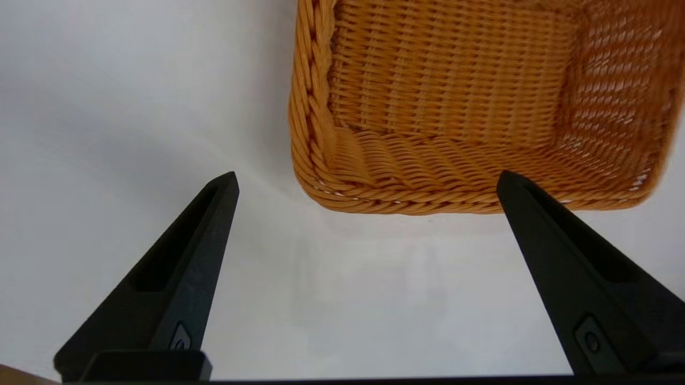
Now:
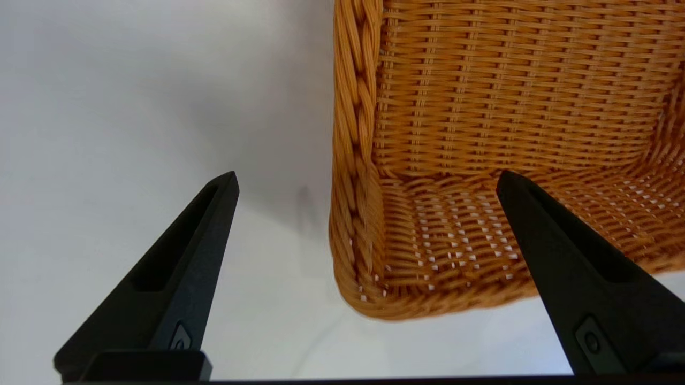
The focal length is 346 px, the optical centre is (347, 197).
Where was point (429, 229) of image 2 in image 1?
[375, 160]
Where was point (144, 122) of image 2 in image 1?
[134, 55]
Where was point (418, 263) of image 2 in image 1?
[364, 173]
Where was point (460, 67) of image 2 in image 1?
[399, 43]
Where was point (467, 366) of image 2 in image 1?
[421, 354]
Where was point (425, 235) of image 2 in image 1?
[371, 162]
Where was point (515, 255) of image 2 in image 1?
[446, 179]
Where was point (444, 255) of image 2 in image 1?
[386, 173]
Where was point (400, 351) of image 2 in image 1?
[354, 327]
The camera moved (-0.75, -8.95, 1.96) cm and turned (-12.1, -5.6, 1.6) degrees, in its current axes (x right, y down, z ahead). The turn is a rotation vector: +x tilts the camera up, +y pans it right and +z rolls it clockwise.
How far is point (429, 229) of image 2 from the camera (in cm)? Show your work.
Same point in image 1: (375, 160)
Lens distortion: small
Corrected for the turn = (375, 160) rotated by (12.1, 5.6, -1.6) degrees = (410, 81)
Shift in y = 81 − 229 = -148 px
Pixels from centre = 81 − 197 = -116 px
Depth = (focal length × move down − pixels from centre × move ahead) ÷ shift = (346 × (-8.95) − (-116) × 1.96) ÷ (-148) = (-3096.7 − (-227.36)) ÷ (-148) = -2869.34 ÷ (-148) = 19.4 cm
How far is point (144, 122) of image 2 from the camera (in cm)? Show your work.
Same point in image 1: (134, 55)
Lens distortion: small
Corrected for the turn = (134, 55) rotated by (12.1, 5.6, -1.6) degrees = (152, -22)
Shift in y = -22 − 122 = -144 px
Pixels from centre = -22 − 197 = -219 px
Depth = (focal length × move down − pixels from centre × move ahead) ÷ shift = (346 × (-8.95) − (-219) × 1.96) ÷ (-144) = (-3096.7 − (-429.24)) ÷ (-144) = -2667.46 ÷ (-144) = 18.5 cm
